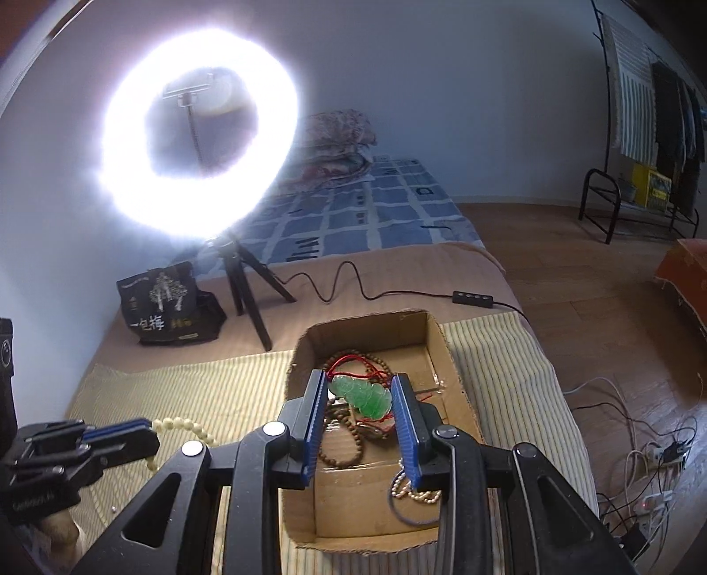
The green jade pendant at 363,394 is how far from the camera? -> 4.8 inches
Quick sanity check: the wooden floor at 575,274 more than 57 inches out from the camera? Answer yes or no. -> No
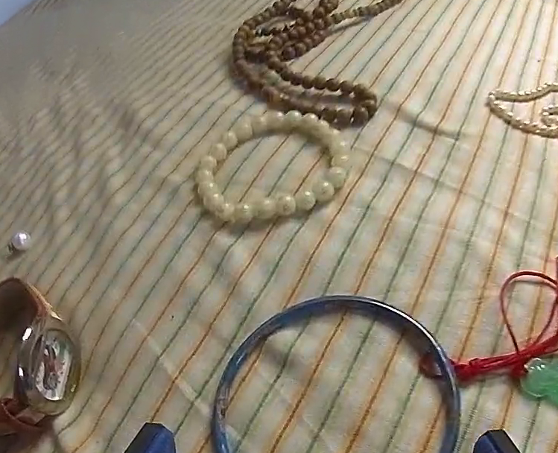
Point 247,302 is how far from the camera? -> 5.8 inches
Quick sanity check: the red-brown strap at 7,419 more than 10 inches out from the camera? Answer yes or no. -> No
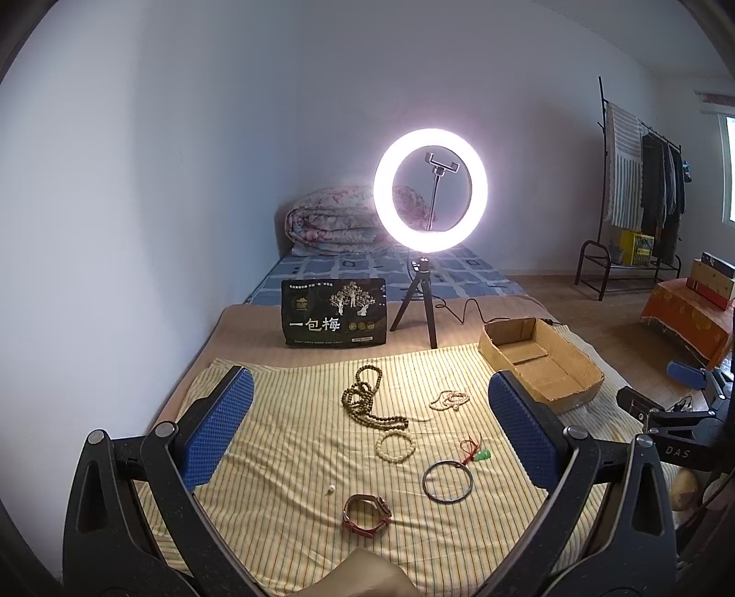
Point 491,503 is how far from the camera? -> 10.5 inches
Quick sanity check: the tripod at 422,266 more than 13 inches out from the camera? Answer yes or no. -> Yes
